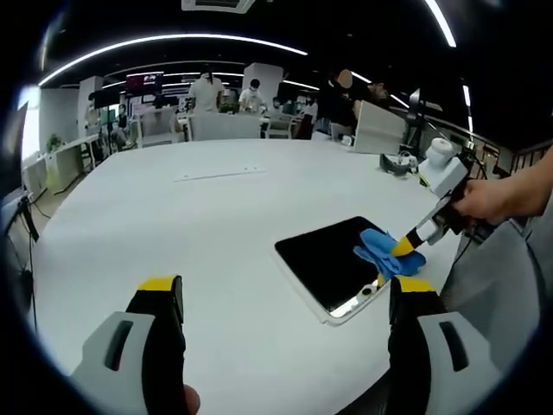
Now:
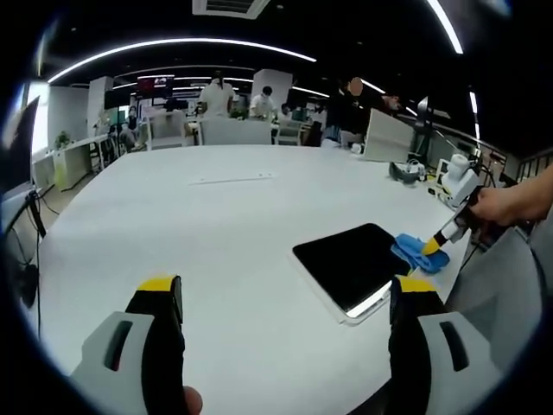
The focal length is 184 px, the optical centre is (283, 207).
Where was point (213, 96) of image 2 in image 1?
[202, 91]
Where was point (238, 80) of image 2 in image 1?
[228, 75]
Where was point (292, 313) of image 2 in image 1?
[273, 312]
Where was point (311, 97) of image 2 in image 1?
[302, 90]
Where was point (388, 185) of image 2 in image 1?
[378, 177]
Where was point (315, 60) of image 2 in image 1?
[306, 53]
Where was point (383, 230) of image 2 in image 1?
[371, 223]
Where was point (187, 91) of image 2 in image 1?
[176, 87]
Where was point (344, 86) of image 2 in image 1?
[334, 78]
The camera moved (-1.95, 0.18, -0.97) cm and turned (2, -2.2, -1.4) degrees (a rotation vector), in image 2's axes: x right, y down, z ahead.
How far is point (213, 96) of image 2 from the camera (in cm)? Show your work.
In image 1: (202, 91)
Lens distortion: too large to triangulate
Depth ≈ 190.9 cm
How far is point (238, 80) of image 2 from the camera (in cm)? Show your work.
In image 1: (228, 75)
Lens distortion: too large to triangulate
Depth ≈ 416.6 cm
